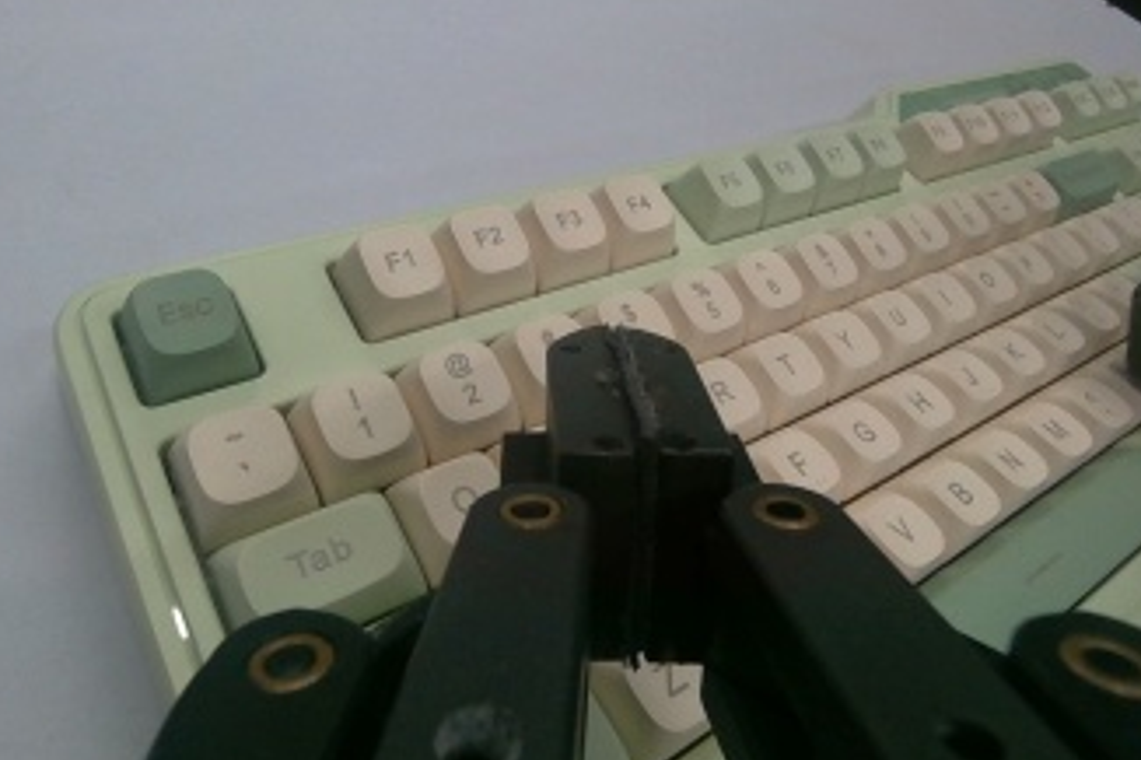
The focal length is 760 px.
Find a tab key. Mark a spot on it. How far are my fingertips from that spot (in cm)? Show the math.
Where the fingertips would meet: pixel (599, 395), depth ≈ 11.2 cm
Tab key: pixel (316, 562), depth ≈ 10.7 cm
Ahead = object depth − fingertip depth = 10.7 − 11.2 = -0.5 cm
Right of the fingertips ≈ -4.0 cm
Down from the fingertips ≈ 2.3 cm
Total distance = √(ahead² + right² + down²) = √((-0.5)² + (-4.0)² + 2.3²) = 4.6 cm
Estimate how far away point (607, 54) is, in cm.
28.0
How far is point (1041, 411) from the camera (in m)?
0.17
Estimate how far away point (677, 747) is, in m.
0.11
